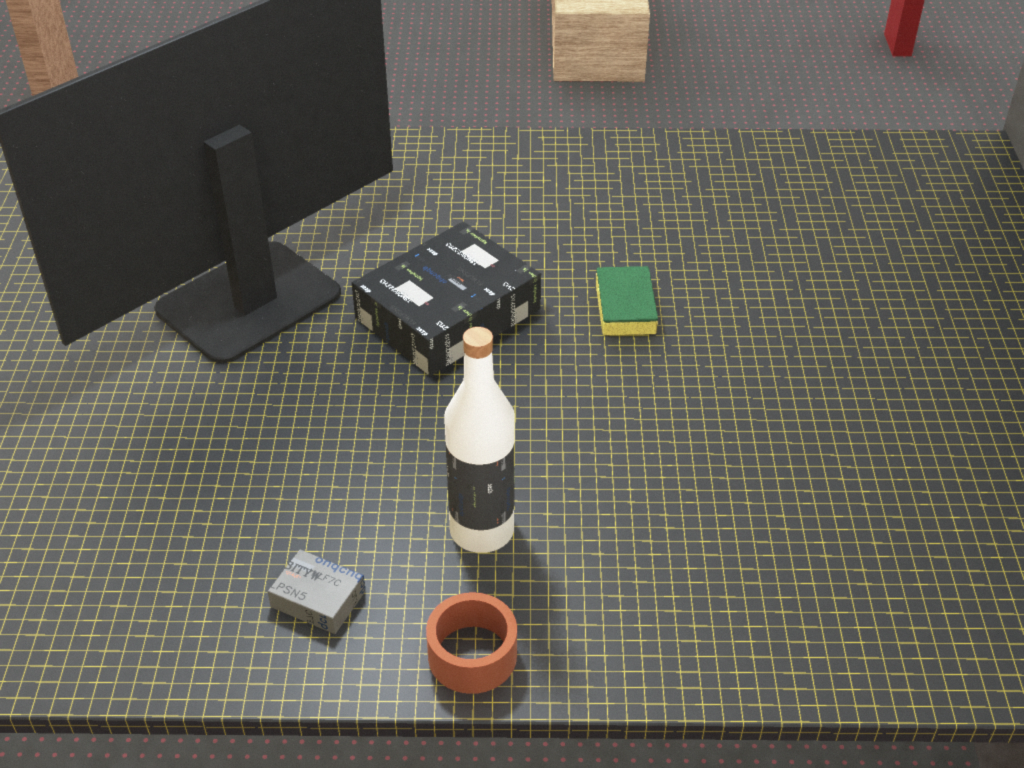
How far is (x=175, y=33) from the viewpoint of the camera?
4078 mm

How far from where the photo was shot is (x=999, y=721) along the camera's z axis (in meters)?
1.397

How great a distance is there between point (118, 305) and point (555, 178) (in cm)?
72.2

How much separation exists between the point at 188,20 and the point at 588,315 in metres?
2.725

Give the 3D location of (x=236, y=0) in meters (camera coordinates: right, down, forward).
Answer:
(-0.865, -1.204, 4.227)

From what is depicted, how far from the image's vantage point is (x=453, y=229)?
1.895 m

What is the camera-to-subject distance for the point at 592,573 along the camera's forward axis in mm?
1536

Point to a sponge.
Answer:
(626,300)

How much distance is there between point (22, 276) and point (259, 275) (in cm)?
36.9

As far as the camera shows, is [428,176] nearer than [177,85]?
No

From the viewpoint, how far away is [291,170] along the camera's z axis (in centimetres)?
180.6

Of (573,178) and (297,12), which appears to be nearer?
(297,12)

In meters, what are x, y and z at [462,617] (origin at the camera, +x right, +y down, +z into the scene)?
(-0.054, 0.255, 1.468)

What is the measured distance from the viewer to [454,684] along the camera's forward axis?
141.4 cm

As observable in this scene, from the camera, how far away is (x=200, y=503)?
161.1cm

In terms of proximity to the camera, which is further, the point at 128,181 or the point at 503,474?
the point at 128,181

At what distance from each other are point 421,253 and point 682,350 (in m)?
0.382

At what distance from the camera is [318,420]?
171.3 centimetres

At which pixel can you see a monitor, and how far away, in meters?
(203, 170), 1.695 meters
